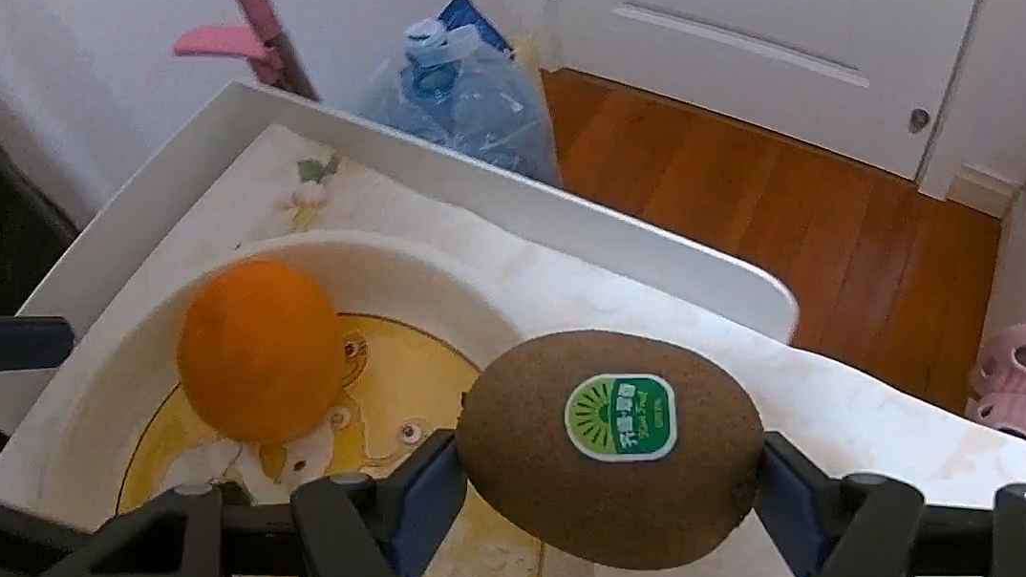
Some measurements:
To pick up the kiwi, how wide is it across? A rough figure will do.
about 6 cm

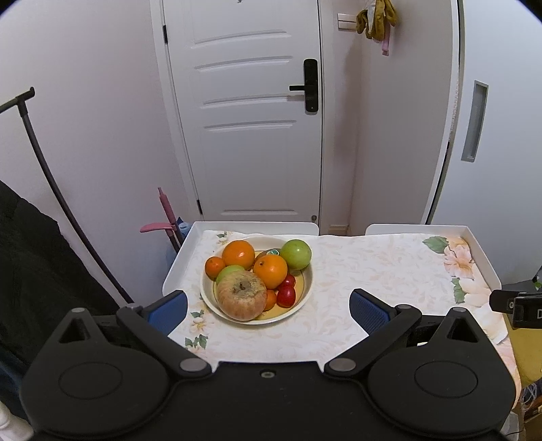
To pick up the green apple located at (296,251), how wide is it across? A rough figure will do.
about 5 cm

